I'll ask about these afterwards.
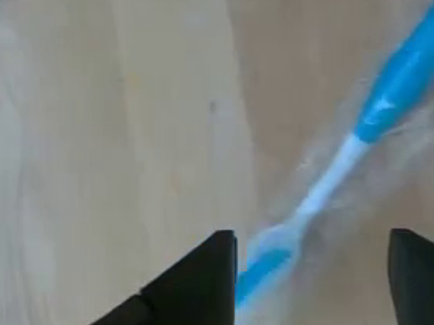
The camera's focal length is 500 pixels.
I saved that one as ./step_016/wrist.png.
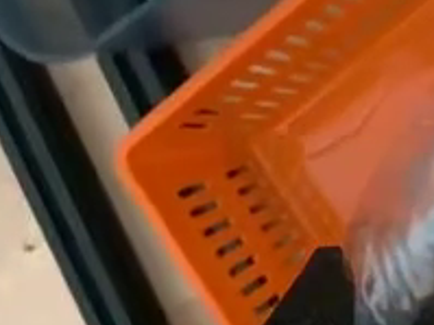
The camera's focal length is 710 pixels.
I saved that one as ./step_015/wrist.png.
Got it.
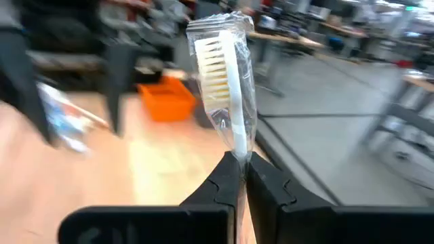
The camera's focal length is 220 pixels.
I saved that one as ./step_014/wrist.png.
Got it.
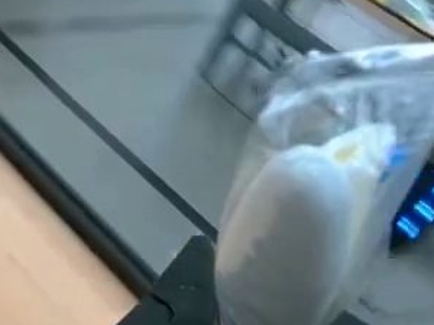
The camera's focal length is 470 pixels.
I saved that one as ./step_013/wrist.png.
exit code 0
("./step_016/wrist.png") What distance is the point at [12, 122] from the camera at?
208mm.
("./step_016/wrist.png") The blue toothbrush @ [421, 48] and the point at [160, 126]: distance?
It comes to 87mm.
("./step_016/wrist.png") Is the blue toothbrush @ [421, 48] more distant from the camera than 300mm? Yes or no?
No.
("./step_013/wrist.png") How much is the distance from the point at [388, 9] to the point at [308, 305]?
Around 2359mm.
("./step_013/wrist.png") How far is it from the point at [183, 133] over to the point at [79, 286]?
1944mm or so.
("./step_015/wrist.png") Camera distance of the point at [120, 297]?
Somewhere near 270mm.
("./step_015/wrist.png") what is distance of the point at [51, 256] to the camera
Roughly 301mm from the viewpoint.
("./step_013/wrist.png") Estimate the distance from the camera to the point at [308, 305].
Somewhere near 61mm.
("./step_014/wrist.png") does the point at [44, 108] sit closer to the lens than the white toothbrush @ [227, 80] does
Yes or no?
No.
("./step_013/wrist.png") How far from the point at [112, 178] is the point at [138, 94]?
Approximately 704mm.
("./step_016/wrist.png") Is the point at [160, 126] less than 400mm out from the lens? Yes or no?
Yes.
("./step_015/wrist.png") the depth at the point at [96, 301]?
It's 273mm away.
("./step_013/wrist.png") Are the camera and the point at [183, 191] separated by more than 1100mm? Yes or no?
Yes.
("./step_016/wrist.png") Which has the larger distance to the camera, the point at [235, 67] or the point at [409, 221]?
My answer is the point at [235, 67].
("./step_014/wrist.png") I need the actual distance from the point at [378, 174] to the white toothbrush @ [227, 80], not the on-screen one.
The distance is about 2552mm.
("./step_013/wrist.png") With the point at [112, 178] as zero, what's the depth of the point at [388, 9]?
My estimate is 377mm.
